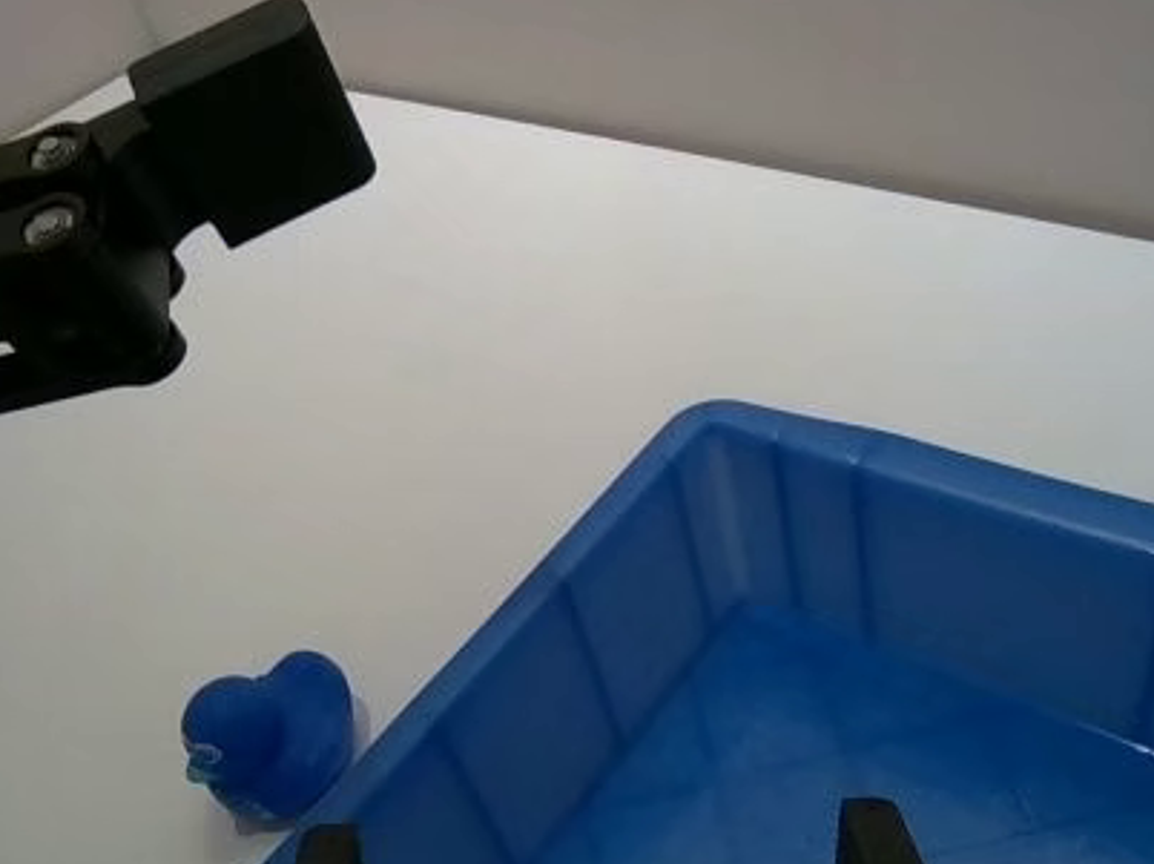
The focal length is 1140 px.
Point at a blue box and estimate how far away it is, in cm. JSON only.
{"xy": [1149, 724], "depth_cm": 27.2}
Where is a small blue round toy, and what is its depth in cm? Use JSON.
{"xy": [268, 739], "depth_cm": 32.1}
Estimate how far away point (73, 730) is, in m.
0.39
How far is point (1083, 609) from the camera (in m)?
0.26
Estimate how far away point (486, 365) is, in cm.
46.8
